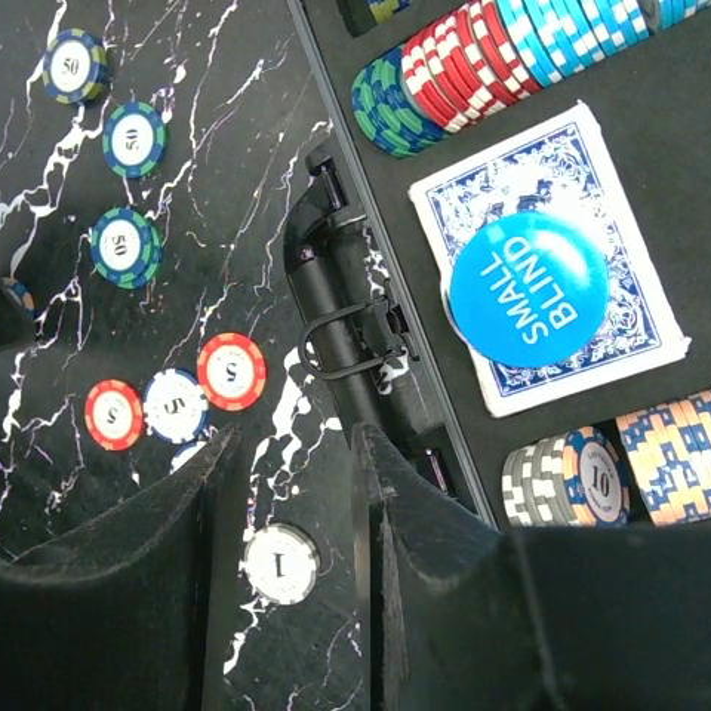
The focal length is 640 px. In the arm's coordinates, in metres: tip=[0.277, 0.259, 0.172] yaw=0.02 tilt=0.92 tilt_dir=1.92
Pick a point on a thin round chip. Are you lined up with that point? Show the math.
Thin round chip: pixel (113, 403)
Spot straight below the gripper: (443, 392)
Error right in the picture ~ -0.185 m
Error up in the picture ~ -0.009 m
Picture right, in the arm's axes = (cos(yaw), sin(yaw)) = (cos(0.02), sin(0.02)) = (1.000, 0.020)
Picture up, in the arm's axes = (-sin(yaw), cos(yaw)) = (-0.020, 1.000)
Move = error right * picture right + error up * picture up = -0.185 * (1.000, 0.020) + (-0.009) * (-0.020, 1.000) = (-0.185, -0.013) m
New position = tip + move = (0.277, 0.259) + (-0.185, -0.013) = (0.092, 0.246) m
Length of the move = sqrt((-0.185)**2 + (-0.013)**2) = 0.185 m
Lined up (within 0.02 m)? 0.185 >= 0.02, so no
